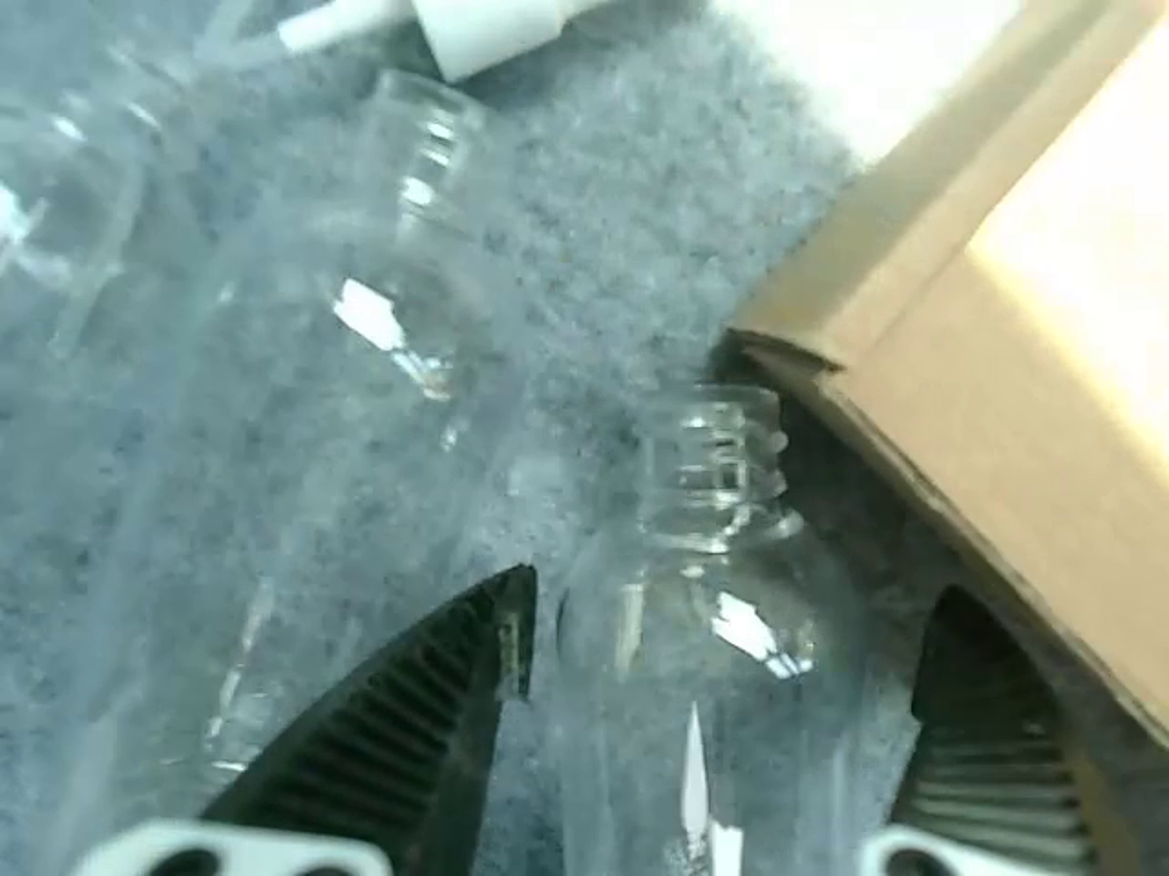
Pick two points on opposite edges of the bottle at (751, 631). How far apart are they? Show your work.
True size ~ 4.9 cm
Endpoints: (558, 631), (863, 631)
Size in the image = 863 - 558 = 305 px
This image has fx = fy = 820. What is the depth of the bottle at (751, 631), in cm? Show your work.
Depth = focal length * true size / size in the image = 820 * 4.9 / 305 = 13.2 cm
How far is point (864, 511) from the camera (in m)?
0.130
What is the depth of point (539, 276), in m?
0.123
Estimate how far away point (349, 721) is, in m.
0.090
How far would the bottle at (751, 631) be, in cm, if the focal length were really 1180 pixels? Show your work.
Depth = focal length * true size / size in the image = 1180 * 4.9 / 305 = 19.0 cm
